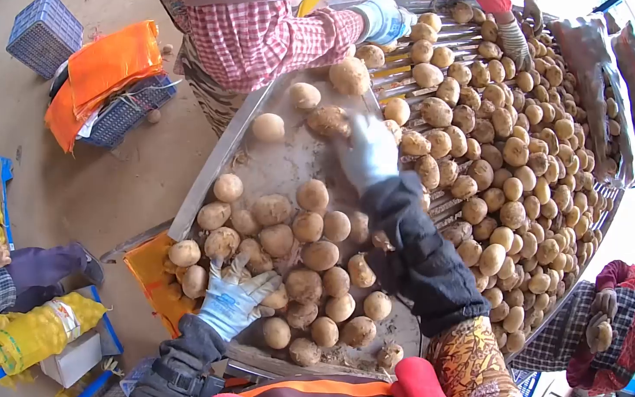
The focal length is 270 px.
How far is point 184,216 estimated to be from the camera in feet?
1.330

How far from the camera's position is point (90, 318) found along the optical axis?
825 mm

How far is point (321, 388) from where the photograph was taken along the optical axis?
253 millimetres

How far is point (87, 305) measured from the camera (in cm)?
84.8

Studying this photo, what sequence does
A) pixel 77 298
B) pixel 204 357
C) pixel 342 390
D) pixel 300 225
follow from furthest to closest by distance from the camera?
pixel 77 298 → pixel 300 225 → pixel 204 357 → pixel 342 390

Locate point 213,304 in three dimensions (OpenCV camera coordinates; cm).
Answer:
(-16.1, 17.2, 37.7)

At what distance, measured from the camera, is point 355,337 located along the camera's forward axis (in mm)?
428

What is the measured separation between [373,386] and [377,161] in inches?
11.66

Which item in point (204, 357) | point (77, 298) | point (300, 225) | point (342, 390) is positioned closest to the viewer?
point (342, 390)

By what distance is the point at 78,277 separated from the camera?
90.2 cm

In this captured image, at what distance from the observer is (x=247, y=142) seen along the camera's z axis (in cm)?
46.7

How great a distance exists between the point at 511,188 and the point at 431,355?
38.3 centimetres

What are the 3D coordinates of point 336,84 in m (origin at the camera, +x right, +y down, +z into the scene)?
(0.039, -0.208, 0.458)

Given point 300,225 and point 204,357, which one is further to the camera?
point 300,225

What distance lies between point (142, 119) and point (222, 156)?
1.062 meters

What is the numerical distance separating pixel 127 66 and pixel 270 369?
46.00 inches

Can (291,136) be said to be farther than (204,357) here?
Yes

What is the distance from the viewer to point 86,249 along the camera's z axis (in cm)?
100.0

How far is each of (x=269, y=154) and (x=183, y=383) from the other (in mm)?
415

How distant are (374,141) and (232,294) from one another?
0.317 m

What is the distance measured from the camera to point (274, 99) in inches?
19.11

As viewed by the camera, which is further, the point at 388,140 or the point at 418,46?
the point at 418,46

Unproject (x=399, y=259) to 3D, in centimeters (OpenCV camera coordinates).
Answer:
(11.2, 8.2, 34.3)
